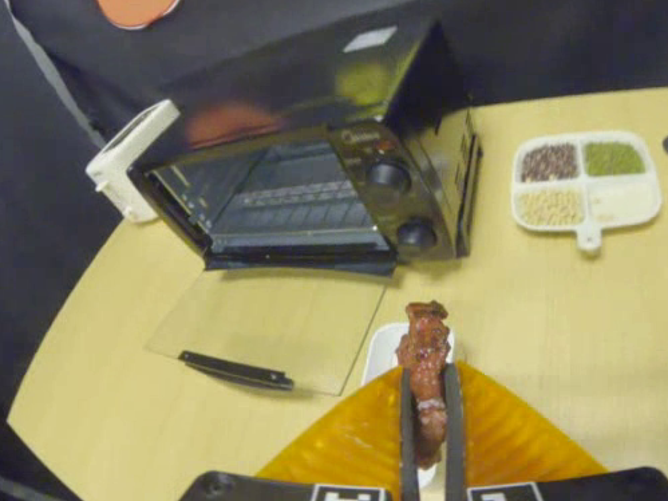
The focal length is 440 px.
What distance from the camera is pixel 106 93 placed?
3.062 ft

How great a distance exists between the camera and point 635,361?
0.882 ft

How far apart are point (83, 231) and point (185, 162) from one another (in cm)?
83.5

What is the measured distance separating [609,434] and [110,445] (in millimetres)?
545

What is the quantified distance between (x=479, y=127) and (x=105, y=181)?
653mm

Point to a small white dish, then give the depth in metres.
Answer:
(383, 348), 0.351 metres

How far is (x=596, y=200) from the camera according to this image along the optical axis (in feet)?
1.221

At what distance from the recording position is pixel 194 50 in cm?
76.5

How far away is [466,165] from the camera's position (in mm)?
438

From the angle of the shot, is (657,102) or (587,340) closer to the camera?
(587,340)

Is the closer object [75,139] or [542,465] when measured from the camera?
[542,465]

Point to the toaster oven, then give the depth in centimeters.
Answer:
(313, 173), 56.5 centimeters

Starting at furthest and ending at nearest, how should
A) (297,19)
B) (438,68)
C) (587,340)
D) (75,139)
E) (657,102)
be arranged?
(75,139) → (297,19) → (657,102) → (438,68) → (587,340)

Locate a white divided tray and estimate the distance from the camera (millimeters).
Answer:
[588, 182], 389 millimeters

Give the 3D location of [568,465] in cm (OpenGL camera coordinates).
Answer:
(4.5, -5.4, -7.2)

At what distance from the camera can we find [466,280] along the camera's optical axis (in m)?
0.402

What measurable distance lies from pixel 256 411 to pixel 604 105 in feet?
1.998

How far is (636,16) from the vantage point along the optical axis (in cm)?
44.4

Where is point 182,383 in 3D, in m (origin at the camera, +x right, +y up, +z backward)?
(-0.184, -0.178, -0.472)

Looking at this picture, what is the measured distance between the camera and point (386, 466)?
81mm
